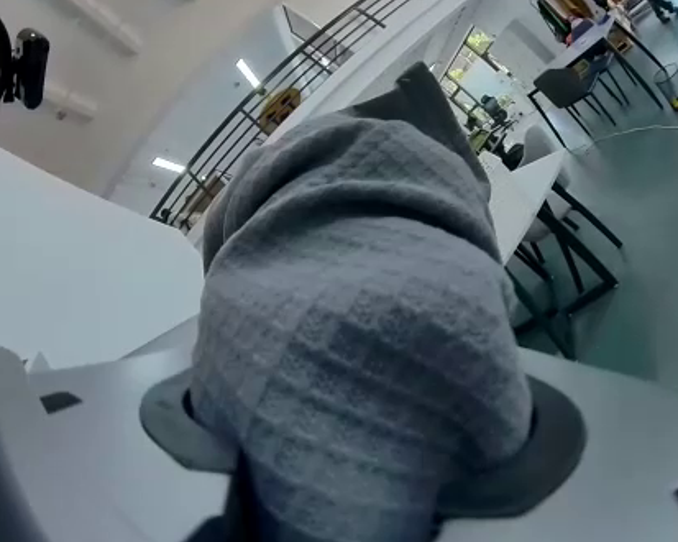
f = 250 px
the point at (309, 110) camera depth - 300.4 cm.
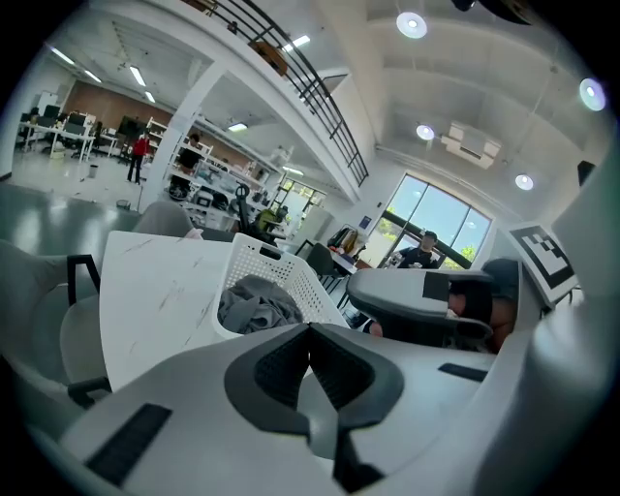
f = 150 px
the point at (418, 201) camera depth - 443.7 cm.
